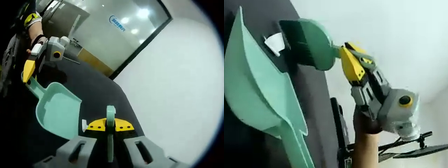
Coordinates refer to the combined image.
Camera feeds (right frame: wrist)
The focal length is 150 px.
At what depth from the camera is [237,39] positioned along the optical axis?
7.9 centimetres

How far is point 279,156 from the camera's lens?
0.479 ft

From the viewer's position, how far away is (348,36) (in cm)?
80.3

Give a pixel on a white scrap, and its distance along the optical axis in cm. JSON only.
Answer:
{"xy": [274, 44], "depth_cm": 22.1}

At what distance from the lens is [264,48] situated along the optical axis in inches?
7.52

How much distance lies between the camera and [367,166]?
0.972ft

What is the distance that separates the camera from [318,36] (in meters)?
0.24

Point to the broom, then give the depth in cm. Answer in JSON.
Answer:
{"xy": [308, 45], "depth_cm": 26.6}

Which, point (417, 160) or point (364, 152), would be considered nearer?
point (364, 152)

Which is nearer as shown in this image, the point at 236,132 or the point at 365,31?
the point at 236,132

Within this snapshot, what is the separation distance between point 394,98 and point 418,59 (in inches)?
41.97

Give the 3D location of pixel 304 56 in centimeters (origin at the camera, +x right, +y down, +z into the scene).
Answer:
(-6.3, -5.9, 29.6)

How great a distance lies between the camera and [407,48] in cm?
95.9

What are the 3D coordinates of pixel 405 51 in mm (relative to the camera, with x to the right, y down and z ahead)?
(526, -260, 989)

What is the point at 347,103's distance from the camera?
163.2 cm

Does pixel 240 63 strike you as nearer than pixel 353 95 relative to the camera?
Yes

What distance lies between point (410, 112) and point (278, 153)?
0.21m

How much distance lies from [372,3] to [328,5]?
215 millimetres

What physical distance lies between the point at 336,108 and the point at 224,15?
1302 millimetres

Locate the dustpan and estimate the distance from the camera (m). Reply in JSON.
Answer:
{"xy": [252, 86], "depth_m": 0.076}
